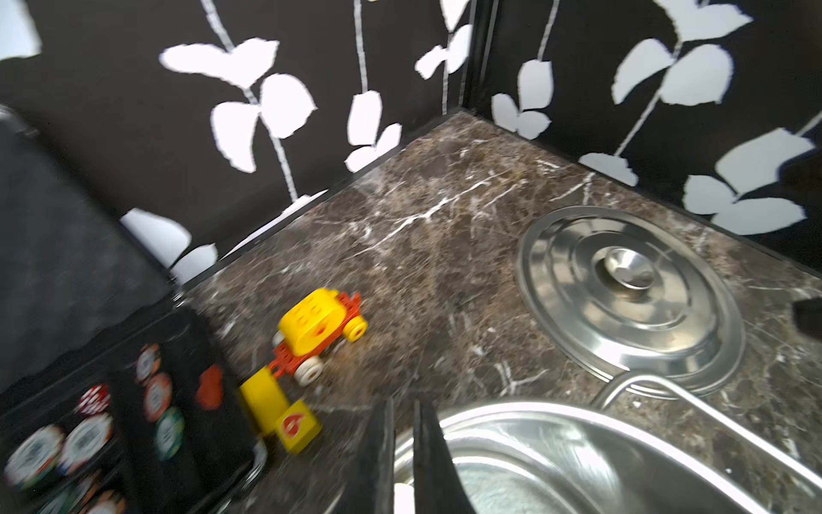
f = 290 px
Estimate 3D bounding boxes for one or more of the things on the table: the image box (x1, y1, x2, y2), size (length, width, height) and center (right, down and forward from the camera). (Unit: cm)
1. yellow toy block: [276, 400, 322, 454]; [3.2, 3.1, 3.1]; [-10.7, 15.5, 28.1] cm
2. silver metal lid: [517, 206, 744, 394]; [25.2, 24.1, 3.0]; [27.7, 2.3, 38.0] cm

